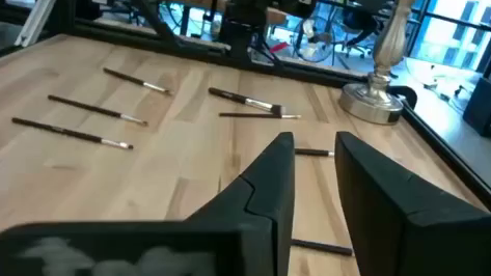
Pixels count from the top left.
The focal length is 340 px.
1. To slide the thin dark stick at pixel column 333, row 249 away from the dark handle at pixel column 84, row 106, which way should I push it, right or left, from the camera's view?
right
2. To find the thin dark stick at pixel column 333, row 249 in the image after spotting the dark handle at pixel column 84, row 106, should I look left or right?
right
3. In a NumPy image array indexed as img[row, col] with row 0 at the top, is the row index of the dark handle at pixel column 84, row 106 larger than that of the thin dark stick at pixel column 333, row 249?
no
